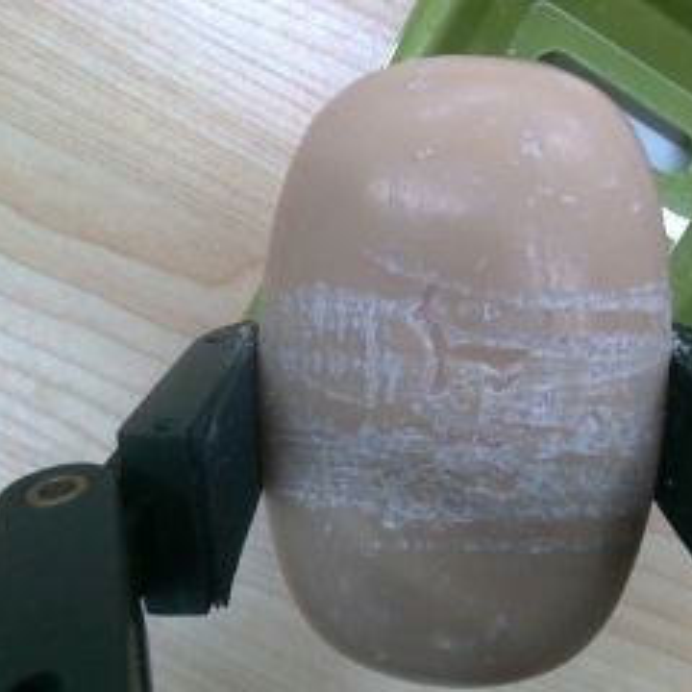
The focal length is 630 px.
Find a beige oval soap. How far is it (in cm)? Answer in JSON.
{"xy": [462, 324], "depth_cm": 6.9}
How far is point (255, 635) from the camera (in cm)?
17.0
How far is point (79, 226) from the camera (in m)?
0.153
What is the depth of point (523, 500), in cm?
7.5
